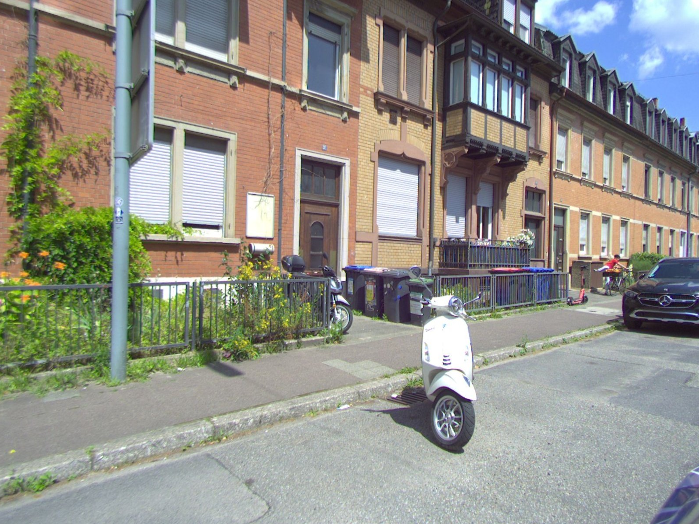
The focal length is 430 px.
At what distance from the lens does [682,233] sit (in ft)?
92.2

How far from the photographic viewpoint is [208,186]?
8.46 metres

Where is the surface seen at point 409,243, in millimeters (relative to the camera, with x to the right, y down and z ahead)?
(1668, -498, 12012)

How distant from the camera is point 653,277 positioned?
9.92m

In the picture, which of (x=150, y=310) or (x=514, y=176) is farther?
(x=514, y=176)

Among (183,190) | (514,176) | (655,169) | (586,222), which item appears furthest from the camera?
(655,169)

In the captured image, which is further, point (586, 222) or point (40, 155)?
point (586, 222)

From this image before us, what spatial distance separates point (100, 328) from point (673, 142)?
32.6 m

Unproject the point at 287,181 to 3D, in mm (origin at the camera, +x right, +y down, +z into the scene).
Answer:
(-1361, -1709, 9540)

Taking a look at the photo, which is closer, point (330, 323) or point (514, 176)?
point (330, 323)

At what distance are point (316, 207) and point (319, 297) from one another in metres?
3.74

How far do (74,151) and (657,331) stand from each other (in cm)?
1171

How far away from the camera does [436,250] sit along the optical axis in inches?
503

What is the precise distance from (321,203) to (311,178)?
593 mm

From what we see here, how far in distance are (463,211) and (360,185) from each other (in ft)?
14.8

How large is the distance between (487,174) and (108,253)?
450 inches

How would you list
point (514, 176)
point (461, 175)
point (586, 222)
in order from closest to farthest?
point (461, 175), point (514, 176), point (586, 222)

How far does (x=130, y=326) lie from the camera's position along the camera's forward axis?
5.44 m

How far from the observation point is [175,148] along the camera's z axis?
26.0 ft

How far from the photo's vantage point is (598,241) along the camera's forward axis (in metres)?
19.9

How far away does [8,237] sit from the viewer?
259 inches

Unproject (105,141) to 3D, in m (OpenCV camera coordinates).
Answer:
(-4.04, -1.93, 7.23)

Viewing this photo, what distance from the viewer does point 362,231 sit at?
10.9 m
